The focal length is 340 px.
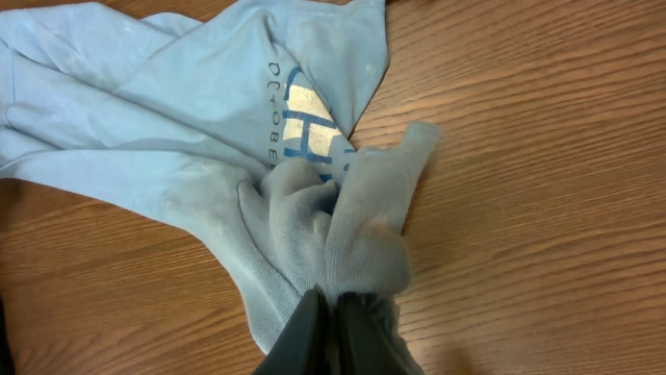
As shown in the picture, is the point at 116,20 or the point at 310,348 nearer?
the point at 310,348

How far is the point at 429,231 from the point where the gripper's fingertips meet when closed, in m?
0.259

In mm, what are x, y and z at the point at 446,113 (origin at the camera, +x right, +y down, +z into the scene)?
(112, -70, 323)

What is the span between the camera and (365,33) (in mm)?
325

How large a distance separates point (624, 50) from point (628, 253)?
17.9 centimetres

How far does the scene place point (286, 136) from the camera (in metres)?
0.338

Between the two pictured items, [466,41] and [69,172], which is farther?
[69,172]

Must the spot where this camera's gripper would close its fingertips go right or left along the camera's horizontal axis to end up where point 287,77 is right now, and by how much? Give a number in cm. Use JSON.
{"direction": "left", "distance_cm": 4.2}

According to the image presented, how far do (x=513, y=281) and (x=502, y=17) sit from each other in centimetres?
24.8

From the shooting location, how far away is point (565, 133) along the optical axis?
0.996ft

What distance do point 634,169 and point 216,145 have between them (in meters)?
0.392

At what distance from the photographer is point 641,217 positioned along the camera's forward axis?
0.971 ft

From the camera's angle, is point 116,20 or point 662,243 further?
point 116,20

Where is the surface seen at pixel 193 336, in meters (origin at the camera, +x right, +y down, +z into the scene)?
(-0.163, 0.179, 0.398)

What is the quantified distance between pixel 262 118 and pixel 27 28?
12.51 inches

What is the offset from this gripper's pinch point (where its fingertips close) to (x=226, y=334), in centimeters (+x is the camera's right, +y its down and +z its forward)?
(-12.0, 13.7, 29.4)

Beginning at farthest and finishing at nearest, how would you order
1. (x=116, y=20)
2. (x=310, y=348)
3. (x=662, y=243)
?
(x=116, y=20) > (x=662, y=243) > (x=310, y=348)

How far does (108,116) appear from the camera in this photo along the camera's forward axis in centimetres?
38.0

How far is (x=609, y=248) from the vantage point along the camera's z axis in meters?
0.303

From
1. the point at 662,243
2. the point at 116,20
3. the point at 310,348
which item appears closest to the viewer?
the point at 310,348

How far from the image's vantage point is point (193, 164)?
0.347m

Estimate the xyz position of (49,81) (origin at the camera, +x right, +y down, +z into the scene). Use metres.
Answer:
(-0.334, -0.124, 0.398)

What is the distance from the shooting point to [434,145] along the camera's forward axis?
0.325 m

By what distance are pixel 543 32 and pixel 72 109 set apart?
1.661 ft

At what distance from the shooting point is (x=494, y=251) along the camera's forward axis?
0.323 meters

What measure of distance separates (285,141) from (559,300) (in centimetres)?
30.2

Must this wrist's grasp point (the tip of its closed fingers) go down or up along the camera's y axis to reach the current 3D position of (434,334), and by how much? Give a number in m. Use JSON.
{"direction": "down", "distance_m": 0.116}
